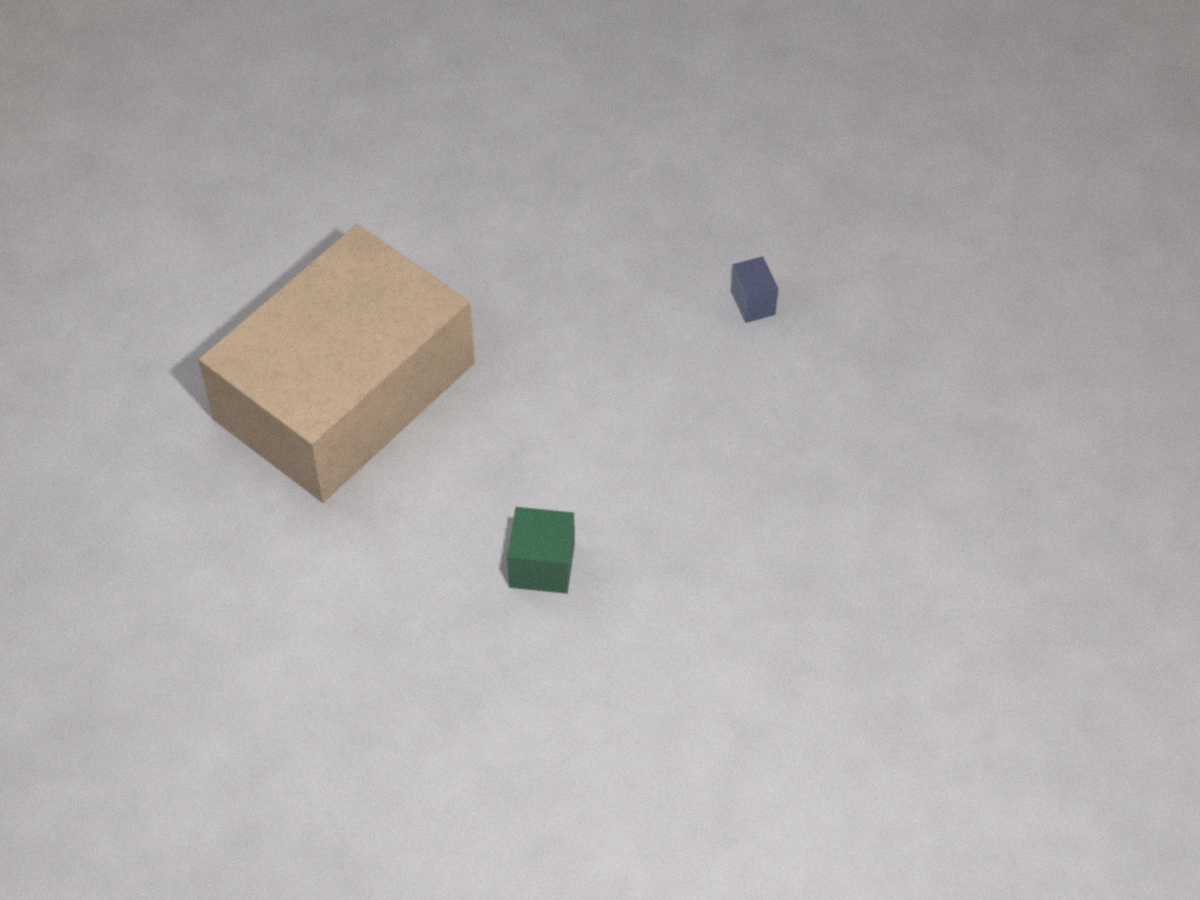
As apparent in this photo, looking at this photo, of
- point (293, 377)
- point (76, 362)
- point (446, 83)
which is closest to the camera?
point (293, 377)

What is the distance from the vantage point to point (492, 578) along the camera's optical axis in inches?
76.23

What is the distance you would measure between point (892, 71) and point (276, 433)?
0.757 meters

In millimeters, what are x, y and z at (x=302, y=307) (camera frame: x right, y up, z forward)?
(-263, 126, 1981)

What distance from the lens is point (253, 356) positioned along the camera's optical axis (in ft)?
6.400

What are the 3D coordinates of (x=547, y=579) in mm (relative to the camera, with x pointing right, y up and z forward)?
(-45, -110, 1911)

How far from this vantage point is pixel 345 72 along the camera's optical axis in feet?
7.430

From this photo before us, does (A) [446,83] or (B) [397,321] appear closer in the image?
(B) [397,321]

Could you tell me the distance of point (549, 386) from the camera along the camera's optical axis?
204.9 cm

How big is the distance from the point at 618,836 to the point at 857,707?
23.1cm

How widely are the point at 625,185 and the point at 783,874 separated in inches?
28.59

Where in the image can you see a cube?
[541, 550]

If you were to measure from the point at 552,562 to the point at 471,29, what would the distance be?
67.4 centimetres

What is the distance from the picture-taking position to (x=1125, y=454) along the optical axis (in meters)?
2.008

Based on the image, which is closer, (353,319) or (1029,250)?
(353,319)

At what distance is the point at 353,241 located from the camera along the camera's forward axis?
6.634ft

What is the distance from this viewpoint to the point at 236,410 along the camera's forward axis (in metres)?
1.970

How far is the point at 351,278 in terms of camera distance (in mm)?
1999
